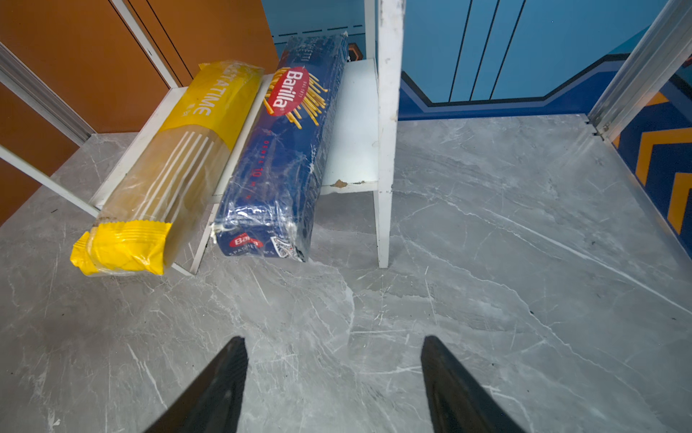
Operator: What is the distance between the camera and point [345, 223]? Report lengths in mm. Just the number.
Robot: 376
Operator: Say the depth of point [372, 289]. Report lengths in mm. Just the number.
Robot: 314
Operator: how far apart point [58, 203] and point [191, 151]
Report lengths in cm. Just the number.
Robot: 55.9
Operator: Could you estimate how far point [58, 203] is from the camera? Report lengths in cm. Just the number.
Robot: 51.0
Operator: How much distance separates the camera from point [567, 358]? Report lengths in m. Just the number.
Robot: 0.247
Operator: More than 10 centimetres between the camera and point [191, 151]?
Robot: yes
